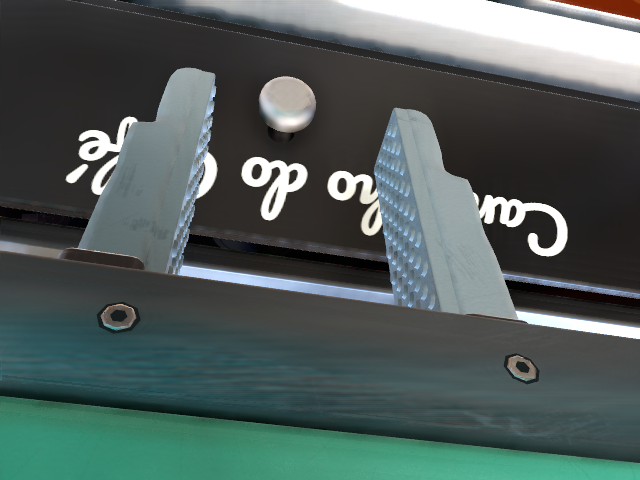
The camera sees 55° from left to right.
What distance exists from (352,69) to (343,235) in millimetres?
67

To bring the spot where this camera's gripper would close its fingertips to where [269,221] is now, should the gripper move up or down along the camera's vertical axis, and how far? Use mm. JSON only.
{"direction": "down", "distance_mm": 25}

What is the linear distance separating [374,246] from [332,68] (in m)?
0.071

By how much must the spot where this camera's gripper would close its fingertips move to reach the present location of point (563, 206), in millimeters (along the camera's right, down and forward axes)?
(91, 19, 54)

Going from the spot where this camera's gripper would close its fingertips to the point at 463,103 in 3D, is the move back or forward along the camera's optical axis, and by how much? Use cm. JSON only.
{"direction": "forward", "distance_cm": 6.5}

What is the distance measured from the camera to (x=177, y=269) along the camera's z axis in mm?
115

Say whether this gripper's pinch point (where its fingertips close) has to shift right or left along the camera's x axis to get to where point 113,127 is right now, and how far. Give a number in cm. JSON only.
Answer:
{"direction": "left", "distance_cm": 6.0}

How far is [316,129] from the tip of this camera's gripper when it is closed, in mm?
49

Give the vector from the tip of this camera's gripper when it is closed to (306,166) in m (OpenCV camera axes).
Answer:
(0.001, 0.006, 0.041)

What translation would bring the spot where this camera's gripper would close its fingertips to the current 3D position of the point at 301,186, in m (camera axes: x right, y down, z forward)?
(-0.001, 0.013, 0.038)

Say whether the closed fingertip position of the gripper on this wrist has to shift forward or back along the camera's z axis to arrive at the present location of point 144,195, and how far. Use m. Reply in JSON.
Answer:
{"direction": "back", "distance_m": 0.053}

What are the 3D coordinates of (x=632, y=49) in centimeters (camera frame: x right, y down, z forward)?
(12.0, -7.3, 23.6)

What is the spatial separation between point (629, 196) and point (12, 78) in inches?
8.49

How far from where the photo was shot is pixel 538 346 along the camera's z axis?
0.271 feet

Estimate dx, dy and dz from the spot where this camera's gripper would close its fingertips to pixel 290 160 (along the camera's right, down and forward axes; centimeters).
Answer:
(-0.4, 0.4, 4.1)

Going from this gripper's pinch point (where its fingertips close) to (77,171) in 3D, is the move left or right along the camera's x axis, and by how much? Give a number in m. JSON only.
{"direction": "left", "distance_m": 0.068}

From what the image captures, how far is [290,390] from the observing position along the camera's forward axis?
69 millimetres

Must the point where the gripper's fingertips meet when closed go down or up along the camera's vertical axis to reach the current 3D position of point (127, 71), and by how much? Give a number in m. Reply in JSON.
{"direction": "up", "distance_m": 0.026}

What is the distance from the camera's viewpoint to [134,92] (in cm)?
20.2

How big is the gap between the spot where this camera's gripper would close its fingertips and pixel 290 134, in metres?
0.041
